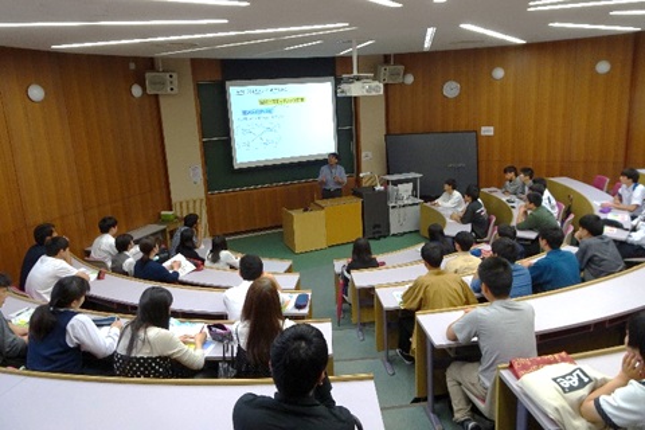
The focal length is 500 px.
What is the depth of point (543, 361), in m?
2.541
